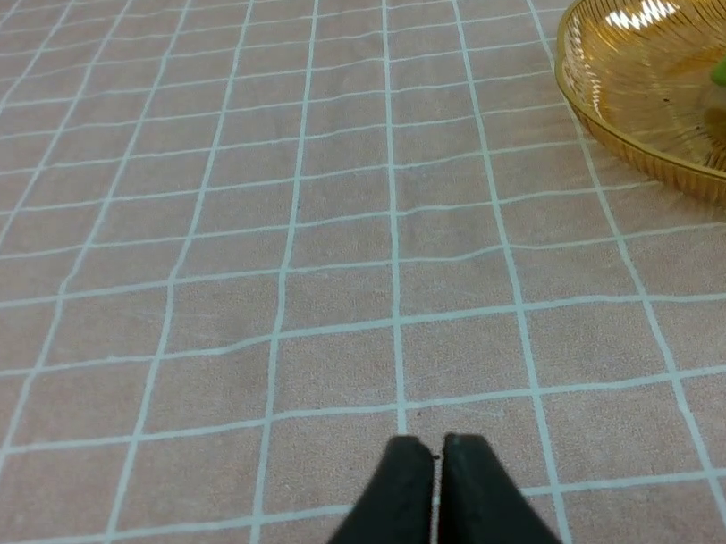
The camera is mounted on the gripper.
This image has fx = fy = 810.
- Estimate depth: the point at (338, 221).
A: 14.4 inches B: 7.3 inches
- A
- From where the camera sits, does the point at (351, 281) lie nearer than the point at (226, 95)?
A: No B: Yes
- B
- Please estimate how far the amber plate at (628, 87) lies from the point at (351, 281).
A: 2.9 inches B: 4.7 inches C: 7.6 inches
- C
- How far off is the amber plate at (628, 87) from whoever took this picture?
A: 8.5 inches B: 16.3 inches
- B
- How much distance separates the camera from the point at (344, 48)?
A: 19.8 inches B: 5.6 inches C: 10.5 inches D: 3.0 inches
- A
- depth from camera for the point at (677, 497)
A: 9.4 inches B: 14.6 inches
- A
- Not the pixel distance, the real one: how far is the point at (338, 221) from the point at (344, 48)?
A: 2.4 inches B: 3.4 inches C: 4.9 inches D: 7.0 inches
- D
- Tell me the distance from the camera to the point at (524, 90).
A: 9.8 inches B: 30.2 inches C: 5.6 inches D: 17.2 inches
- D
